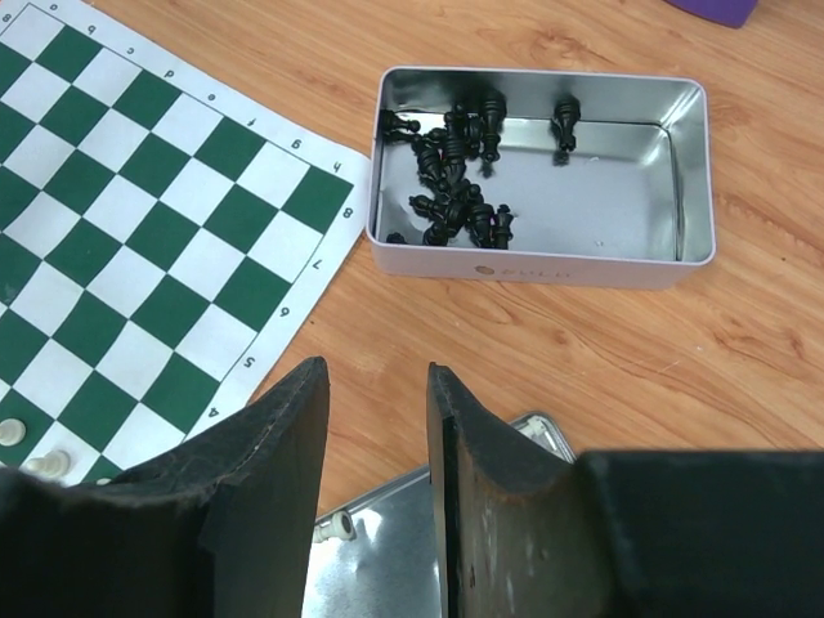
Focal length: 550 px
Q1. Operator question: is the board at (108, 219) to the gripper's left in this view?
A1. Yes

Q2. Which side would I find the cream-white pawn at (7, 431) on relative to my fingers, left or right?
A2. Left

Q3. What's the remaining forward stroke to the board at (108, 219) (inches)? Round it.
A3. 8 in

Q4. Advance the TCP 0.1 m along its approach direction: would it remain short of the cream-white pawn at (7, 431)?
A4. No

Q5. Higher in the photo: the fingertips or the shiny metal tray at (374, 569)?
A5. The fingertips

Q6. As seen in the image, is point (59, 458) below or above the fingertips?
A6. Below

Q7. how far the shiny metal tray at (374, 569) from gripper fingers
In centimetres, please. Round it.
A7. 20 cm

